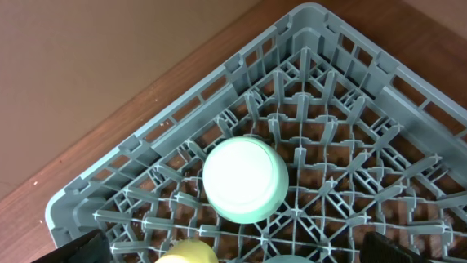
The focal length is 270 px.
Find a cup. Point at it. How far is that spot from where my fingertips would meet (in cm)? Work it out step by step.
Where the fingertips would meet: pixel (234, 243), depth ≈ 9.5 cm
Cup: pixel (246, 172), depth ≈ 32.8 cm
Forward = object depth - fingertip depth = 32.8 - 9.5 = 23.3 cm
Right of the fingertips ≈ 1.4 cm
Down from the fingertips ≈ -0.2 cm
Distance = √(forward² + right² + down²) = √(23.3² + 1.4² + (-0.2)²) = 23.3 cm
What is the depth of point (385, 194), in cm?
33.9
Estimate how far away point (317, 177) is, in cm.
39.6
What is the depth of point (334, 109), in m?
0.42
